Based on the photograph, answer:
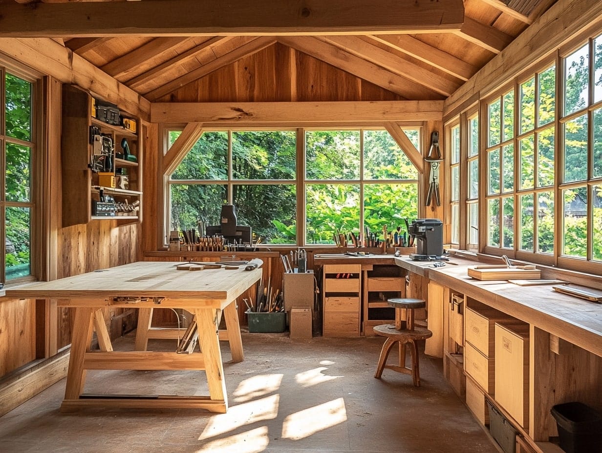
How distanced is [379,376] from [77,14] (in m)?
3.76

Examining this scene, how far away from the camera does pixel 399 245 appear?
636 centimetres

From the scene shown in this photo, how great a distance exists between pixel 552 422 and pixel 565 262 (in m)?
1.24

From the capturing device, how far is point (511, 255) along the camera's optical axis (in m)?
4.19

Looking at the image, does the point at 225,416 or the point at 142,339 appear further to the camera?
the point at 142,339

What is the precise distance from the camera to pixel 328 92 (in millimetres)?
6465

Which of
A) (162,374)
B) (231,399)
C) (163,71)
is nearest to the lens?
(231,399)

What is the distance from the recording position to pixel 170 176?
6.62 meters

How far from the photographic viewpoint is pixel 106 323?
214 inches

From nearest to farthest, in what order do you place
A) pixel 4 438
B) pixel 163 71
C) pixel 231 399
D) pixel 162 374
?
pixel 4 438, pixel 231 399, pixel 162 374, pixel 163 71

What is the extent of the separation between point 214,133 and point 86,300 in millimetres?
3869

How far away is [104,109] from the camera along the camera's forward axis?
4.98 m

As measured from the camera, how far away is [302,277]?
232 inches

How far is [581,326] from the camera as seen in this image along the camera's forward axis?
1.83 m

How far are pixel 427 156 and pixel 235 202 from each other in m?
2.64

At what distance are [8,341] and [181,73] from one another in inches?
157

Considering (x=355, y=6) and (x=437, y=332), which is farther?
(x=437, y=332)

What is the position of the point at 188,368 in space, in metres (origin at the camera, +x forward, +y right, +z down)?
(3.48, -0.81, 1.03)

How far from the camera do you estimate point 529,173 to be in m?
3.88

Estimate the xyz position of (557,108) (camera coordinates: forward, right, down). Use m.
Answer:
(3.35, 1.78, -0.82)

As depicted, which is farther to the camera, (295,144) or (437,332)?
(295,144)

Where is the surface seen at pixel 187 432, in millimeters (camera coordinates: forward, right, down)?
(3123, -735, 1332)

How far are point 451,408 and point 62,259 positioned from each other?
3619 mm
